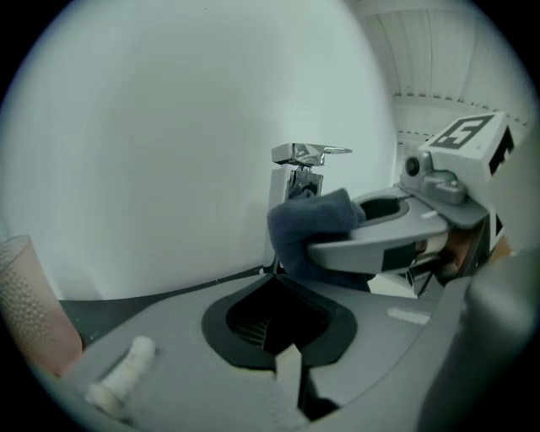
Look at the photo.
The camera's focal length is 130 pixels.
From the viewpoint of this photo, point (259, 169) is 16.9 cm away.
The 3D distance between point (259, 169) and point (240, 204) comes to 5.5 cm.
Of point (294, 219) and point (216, 149), the camera is farther from point (216, 149).
In this image, the depth of point (240, 204) is roughly 16.5 cm.
The distance between the lens and point (290, 238) is 8.4 cm.
The depth at point (282, 198) is 12.0 cm.
Measured from the camera, point (247, 234) is 18.1 cm away.
Measured in 3D, the distance from point (290, 238) to point (294, 219) is 1.5 cm.
